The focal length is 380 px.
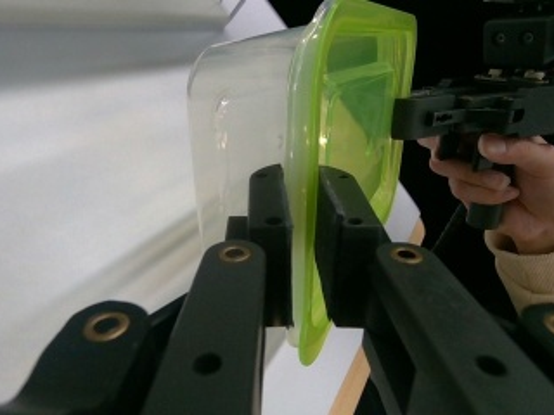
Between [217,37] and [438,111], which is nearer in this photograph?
[438,111]

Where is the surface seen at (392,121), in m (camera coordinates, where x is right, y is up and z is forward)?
(0.070, 0.052, 0.229)

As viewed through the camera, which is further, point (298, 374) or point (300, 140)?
point (298, 374)

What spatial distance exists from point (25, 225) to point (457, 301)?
0.604 ft

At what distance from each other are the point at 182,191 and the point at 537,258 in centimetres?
28.1

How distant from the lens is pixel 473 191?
0.274 m

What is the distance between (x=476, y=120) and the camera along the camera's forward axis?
0.742 feet

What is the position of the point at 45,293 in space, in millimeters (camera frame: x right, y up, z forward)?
(-103, -38, 165)

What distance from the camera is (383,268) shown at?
7.3 cm

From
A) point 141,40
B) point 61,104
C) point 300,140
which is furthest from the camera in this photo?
point 141,40

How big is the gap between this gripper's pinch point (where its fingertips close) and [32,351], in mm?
129

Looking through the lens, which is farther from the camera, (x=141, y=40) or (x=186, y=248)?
(x=141, y=40)

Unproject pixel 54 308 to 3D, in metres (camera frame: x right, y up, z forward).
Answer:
(-0.098, -0.045, 0.165)

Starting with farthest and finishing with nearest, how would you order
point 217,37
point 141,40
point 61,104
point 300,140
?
1. point 217,37
2. point 141,40
3. point 61,104
4. point 300,140

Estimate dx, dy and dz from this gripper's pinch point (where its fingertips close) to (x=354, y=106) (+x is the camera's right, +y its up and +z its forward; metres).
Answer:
(0.036, 0.048, 0.088)

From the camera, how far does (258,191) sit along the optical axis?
0.100 metres

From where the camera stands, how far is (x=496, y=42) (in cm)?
24.9

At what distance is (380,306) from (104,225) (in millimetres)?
166

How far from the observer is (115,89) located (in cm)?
25.0

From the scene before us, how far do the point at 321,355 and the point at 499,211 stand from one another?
0.170m

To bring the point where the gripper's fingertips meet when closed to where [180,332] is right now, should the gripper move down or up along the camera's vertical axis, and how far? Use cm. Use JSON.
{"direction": "down", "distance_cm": 2.3}

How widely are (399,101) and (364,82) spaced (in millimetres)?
38

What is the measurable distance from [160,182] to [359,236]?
18.4 centimetres

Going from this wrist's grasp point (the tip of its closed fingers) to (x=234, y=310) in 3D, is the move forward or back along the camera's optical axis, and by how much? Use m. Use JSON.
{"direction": "back", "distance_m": 0.047}

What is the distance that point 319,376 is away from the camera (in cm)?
25.0

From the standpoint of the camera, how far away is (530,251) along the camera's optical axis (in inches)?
12.07

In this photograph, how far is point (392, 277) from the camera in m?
0.070
